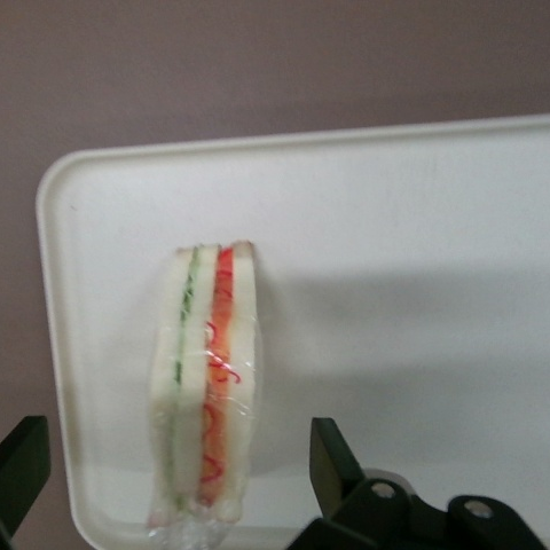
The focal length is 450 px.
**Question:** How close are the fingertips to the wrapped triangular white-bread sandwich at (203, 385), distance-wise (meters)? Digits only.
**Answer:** 0.032

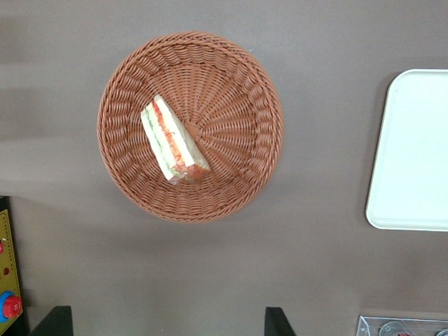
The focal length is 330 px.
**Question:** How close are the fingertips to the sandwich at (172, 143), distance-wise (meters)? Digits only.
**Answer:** 0.344

